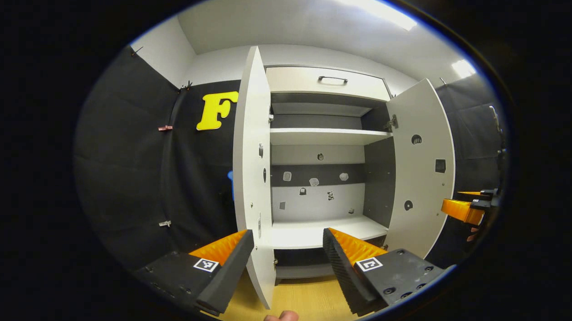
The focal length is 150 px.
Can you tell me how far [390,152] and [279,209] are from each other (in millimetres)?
545

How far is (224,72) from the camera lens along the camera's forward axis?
0.86 m

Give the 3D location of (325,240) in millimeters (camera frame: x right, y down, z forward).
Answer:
(39, 88, 117)

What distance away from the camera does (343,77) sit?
0.38 metres

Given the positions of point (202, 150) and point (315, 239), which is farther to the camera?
point (202, 150)

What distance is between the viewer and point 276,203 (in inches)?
25.04

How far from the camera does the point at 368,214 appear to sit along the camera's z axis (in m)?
0.56

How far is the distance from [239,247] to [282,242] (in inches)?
14.70

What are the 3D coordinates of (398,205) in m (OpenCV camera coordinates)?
(0.369, 0.165, 0.347)

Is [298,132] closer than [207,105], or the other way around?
[298,132]

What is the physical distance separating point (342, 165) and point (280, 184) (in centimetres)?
31.1

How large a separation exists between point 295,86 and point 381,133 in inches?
12.65

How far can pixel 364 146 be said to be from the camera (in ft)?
2.08

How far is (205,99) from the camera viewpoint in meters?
0.77

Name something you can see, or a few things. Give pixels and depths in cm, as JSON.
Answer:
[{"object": "shoe cabinet", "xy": [316, 147], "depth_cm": 65.8}]

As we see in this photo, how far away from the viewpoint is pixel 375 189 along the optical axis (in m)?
0.53

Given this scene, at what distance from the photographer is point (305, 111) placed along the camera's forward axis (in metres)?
0.60

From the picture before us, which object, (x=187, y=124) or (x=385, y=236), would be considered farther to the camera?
(x=187, y=124)
